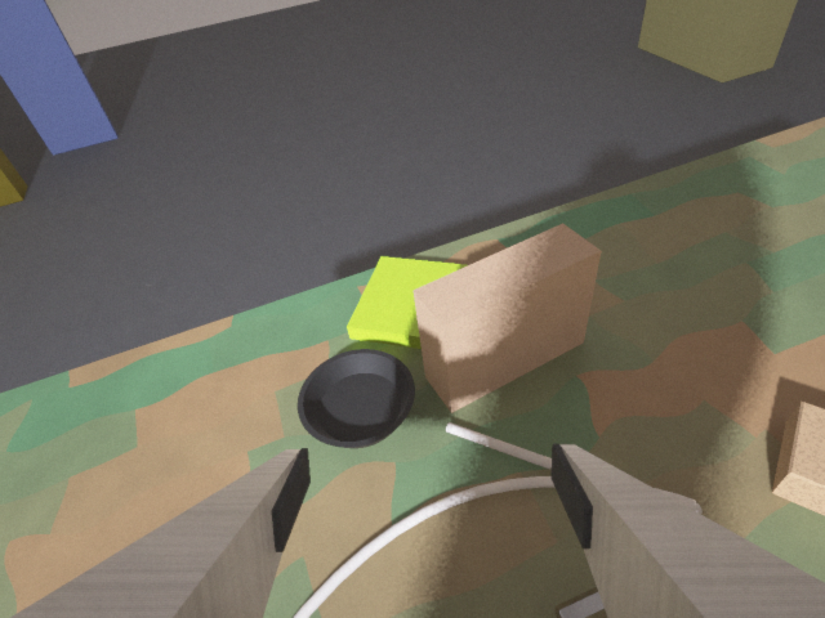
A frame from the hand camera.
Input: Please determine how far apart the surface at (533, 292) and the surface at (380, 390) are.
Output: 8.3 centimetres
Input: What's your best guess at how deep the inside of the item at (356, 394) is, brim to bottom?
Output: 0.9 centimetres
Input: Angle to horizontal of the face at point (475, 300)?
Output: 0 degrees
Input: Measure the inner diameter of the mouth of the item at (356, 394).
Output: 4.7 centimetres
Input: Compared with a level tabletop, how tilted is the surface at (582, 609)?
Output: 0 degrees
